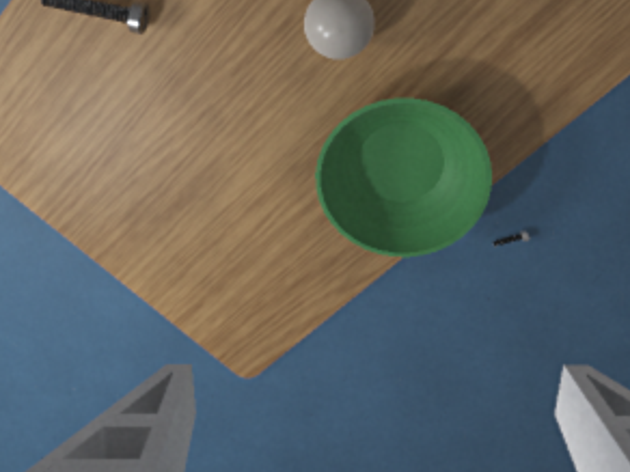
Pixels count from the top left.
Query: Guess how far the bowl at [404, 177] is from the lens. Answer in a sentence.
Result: It's 406 millimetres away.
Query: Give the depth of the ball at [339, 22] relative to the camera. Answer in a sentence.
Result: I'd estimate 327 millimetres.
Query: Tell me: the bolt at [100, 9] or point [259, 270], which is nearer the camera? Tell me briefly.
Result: Should be the bolt at [100, 9].
